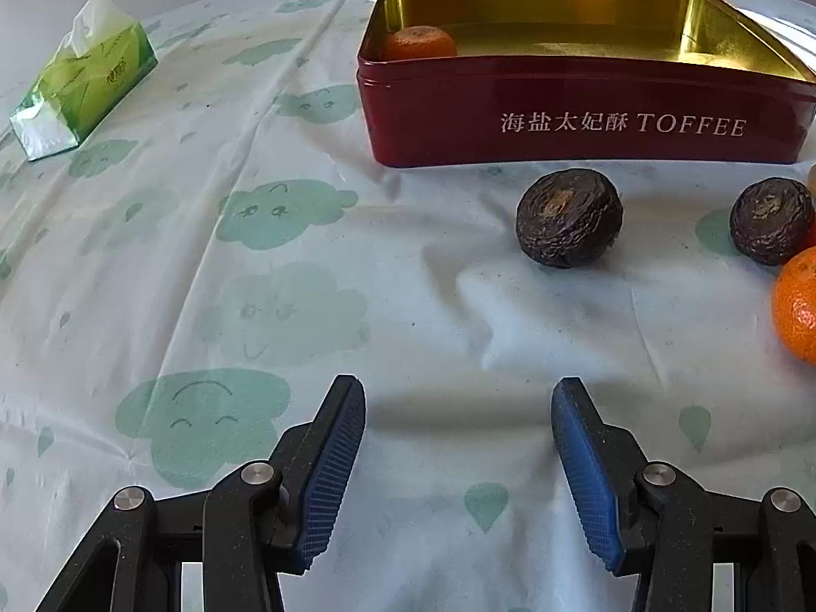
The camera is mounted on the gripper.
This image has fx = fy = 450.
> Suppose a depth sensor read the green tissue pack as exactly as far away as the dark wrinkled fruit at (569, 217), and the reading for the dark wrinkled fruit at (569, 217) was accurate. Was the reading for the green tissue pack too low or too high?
too low
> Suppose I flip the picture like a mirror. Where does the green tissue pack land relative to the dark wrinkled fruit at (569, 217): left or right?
right
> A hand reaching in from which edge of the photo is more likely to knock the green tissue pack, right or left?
left
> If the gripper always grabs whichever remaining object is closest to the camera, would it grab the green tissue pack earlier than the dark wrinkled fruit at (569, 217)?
no
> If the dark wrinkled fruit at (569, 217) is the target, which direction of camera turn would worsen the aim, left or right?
left
